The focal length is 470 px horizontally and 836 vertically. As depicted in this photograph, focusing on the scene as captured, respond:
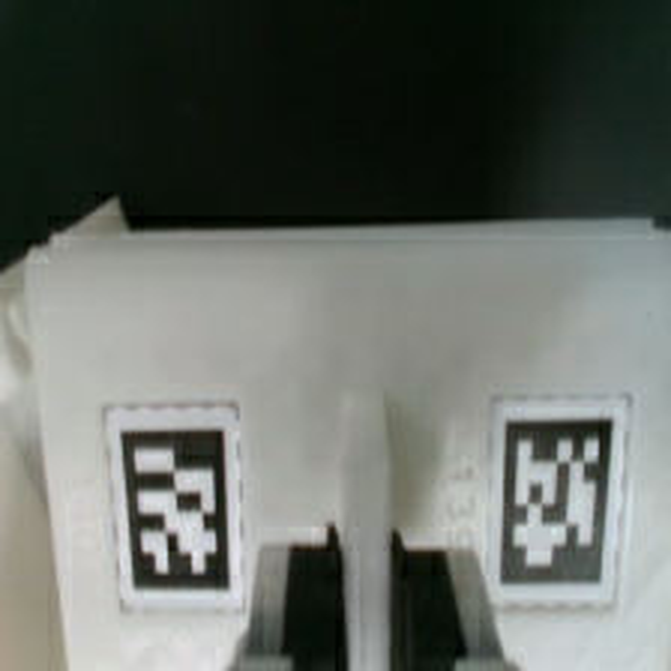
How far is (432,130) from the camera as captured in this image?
0.140 metres

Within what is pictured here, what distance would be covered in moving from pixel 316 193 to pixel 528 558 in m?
0.083

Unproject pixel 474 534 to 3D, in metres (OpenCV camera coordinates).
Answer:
(0.033, 0.029, 0.117)

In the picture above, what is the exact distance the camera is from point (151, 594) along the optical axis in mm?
123

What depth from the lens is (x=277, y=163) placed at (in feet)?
0.477

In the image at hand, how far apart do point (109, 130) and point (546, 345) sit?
131mm

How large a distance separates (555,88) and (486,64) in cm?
2.0

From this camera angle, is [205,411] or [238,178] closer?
[205,411]

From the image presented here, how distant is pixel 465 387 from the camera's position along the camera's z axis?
11.2 cm

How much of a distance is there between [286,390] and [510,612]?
6.5 centimetres

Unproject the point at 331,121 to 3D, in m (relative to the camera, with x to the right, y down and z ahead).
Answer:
(-0.003, -0.035, 0.142)

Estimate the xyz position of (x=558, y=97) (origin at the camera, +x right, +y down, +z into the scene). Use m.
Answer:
(0.062, -0.037, 0.135)

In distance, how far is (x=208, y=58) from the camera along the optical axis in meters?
0.141

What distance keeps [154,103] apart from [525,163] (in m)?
0.112

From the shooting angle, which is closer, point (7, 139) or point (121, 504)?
point (121, 504)

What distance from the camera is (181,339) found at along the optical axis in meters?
0.113

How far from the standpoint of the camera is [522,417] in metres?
0.113

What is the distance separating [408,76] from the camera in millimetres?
138

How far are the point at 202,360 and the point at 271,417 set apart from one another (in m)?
0.018

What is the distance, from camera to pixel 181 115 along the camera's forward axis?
0.475 feet
